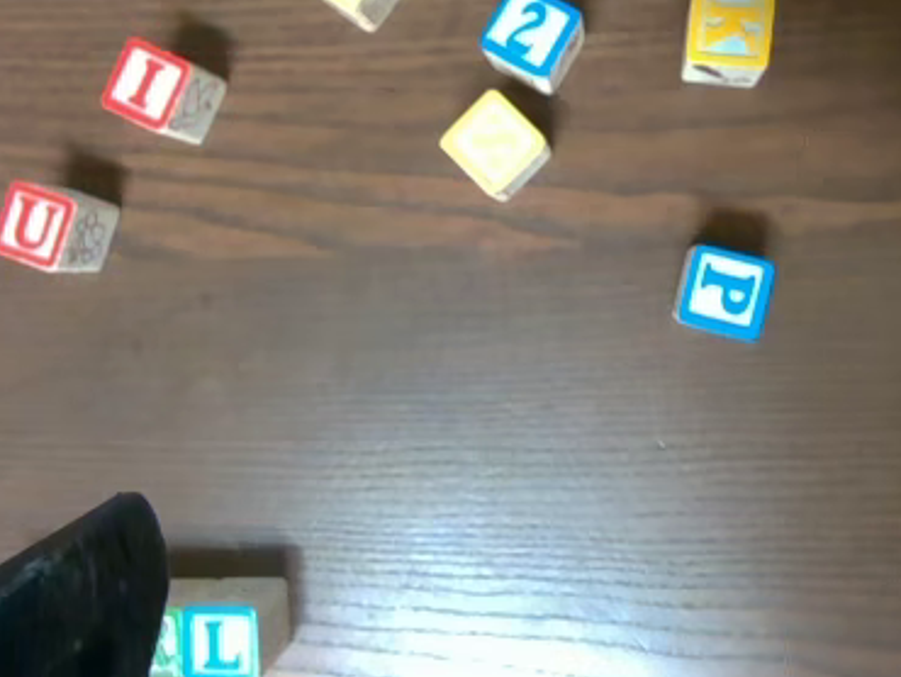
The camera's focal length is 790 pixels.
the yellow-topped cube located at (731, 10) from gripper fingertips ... 24.5 cm
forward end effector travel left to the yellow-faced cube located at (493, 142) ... 21.9 cm
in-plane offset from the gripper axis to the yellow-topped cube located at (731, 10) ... Right by 6.9 cm, up by 3.1 cm
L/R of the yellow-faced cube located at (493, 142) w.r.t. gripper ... Left
